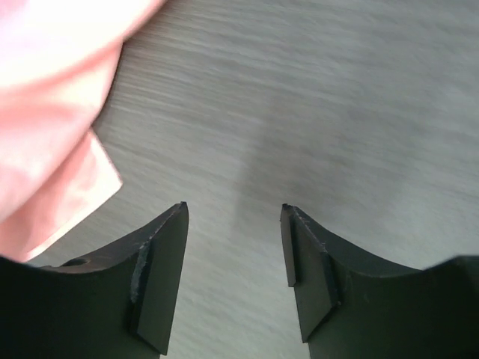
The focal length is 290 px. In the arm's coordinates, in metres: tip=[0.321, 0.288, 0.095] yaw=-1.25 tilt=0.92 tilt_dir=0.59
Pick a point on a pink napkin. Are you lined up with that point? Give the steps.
Pink napkin: pixel (60, 54)
Where the gripper would land if lowered straight down: (270, 202)
Gap right in the image ≈ -0.152 m
Gap up in the image ≈ 0.111 m
Image right, in the arm's axes = (cos(yaw), sin(yaw)) = (cos(-1.25), sin(-1.25)) = (0.315, -0.949)
Image up, in the arm's axes = (-sin(yaw), cos(yaw)) = (0.949, 0.315)
Move = gap right × image right + gap up × image up = -0.152 × (0.315, -0.949) + 0.111 × (0.949, 0.315) = (0.057, 0.179) m
New position = tip + move = (0.321, 0.288) + (0.057, 0.179) = (0.378, 0.467) m
Length of the move = √(0.057² + 0.179²) = 0.188 m
Lined up (within 0.02 m)? 0.188 ≥ 0.02, so no
